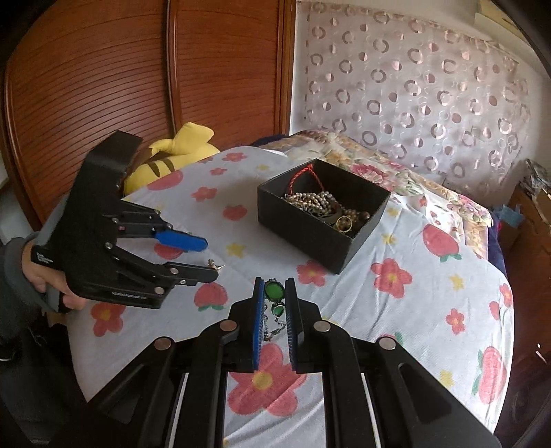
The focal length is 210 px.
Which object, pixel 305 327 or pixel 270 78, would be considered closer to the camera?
pixel 305 327

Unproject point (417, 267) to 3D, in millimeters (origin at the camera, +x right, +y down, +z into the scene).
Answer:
(187, 45, 229)

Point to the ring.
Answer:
[214,264]

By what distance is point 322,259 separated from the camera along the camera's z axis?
0.745 ft

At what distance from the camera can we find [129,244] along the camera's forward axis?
24.7 centimetres

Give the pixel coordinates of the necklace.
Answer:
(273, 293)

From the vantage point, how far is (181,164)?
64.9 cm

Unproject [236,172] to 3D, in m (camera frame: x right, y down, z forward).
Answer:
(-0.072, -0.114, 0.390)

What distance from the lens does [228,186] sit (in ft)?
1.158

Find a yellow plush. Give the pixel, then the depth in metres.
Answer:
(172, 159), 0.645 metres

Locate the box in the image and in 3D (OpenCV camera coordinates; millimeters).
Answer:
(310, 237), at (38, 5, 223)

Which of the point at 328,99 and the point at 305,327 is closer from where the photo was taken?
the point at 305,327

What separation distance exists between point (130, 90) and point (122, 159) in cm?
80.3

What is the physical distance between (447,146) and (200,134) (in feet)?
6.331

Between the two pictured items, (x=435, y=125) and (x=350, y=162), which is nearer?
(x=350, y=162)

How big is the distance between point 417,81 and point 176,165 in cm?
192.6

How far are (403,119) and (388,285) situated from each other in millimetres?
1916

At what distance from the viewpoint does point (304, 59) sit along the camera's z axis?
1619mm

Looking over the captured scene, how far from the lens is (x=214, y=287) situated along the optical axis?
0.687ft

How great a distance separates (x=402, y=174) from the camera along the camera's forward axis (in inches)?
41.06

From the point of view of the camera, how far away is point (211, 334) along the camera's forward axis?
0.227 ft
